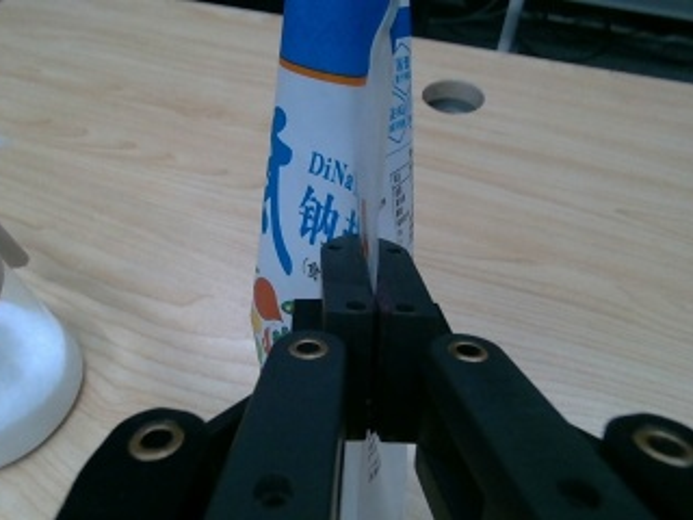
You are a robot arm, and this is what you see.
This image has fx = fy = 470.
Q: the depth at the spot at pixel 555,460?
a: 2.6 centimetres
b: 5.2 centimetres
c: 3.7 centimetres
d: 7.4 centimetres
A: b
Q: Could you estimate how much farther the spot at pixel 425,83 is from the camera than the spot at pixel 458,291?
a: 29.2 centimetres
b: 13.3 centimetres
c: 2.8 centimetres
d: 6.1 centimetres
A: b
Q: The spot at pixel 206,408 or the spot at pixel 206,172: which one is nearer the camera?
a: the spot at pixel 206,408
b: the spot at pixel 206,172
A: a
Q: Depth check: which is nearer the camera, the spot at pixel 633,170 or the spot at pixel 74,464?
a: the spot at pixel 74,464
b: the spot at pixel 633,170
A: a
